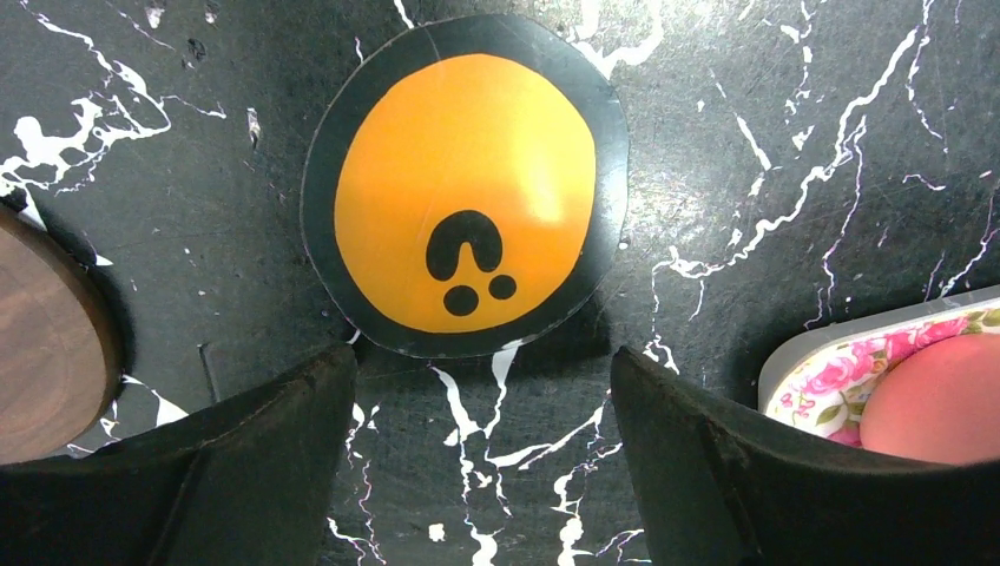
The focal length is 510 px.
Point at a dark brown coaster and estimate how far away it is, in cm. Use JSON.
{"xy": [41, 342], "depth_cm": 13.4}
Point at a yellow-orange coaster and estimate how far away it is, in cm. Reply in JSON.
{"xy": [465, 189], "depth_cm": 12.9}
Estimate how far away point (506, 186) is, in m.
0.13
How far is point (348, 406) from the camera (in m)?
0.14
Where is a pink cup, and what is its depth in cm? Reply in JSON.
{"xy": [938, 401], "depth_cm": 14.7}
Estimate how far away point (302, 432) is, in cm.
10.4
